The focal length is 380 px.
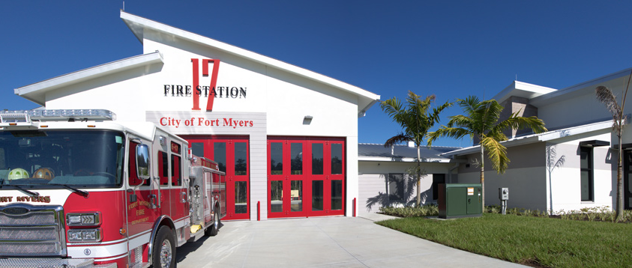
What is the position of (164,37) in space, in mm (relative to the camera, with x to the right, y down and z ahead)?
(-5908, -3856, 15874)

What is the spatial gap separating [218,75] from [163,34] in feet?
8.60

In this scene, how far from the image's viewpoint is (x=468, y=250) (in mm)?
8580

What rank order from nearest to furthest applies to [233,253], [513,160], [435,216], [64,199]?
[64,199] < [233,253] < [435,216] < [513,160]

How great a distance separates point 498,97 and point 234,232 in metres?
17.5

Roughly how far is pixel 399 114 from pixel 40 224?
47.1ft

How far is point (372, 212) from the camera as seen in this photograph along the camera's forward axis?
19362 millimetres

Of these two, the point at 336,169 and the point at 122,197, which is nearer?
the point at 122,197

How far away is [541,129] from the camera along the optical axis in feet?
59.6

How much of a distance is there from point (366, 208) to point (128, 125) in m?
15.7

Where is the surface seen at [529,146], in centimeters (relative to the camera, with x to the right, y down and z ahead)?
(981, 58, 1661)

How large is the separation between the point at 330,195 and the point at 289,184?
1854mm

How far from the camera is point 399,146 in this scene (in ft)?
82.3

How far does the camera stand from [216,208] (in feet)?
39.7

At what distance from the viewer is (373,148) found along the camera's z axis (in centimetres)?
2376

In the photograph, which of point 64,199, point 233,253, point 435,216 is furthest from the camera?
point 435,216

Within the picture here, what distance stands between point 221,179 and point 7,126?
8.15m

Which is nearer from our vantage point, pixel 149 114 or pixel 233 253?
pixel 233 253

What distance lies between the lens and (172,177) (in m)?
7.54

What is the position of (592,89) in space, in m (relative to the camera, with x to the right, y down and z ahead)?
(13.91, -2.23, 17.80)

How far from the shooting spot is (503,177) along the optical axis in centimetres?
1839

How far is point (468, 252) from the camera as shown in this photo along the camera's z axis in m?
8.42

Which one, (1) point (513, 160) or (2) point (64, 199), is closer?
(2) point (64, 199)
